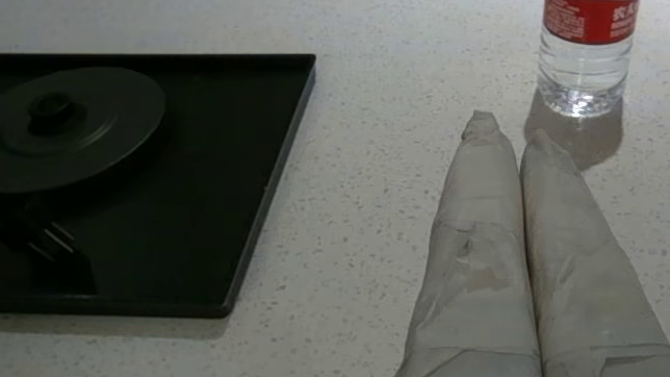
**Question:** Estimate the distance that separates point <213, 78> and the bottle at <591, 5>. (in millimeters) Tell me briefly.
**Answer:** The bottle at <591, 5> lies at a distance from point <213, 78> of about 285 mm.

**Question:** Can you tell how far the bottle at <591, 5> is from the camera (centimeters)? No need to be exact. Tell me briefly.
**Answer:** The range from the camera to the bottle at <591, 5> is 39 cm.

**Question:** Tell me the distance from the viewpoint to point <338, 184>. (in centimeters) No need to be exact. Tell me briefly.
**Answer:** From where the picture was taken, point <338, 184> is about 43 cm away.

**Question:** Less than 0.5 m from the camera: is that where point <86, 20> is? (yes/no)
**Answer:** no

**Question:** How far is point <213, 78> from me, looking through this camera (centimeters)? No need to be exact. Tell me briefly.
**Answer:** In this image, the depth of point <213, 78> is roughly 53 cm.

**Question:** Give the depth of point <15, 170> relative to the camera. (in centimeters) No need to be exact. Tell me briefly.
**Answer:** The estimated depth of point <15, 170> from the camera is 46 cm.

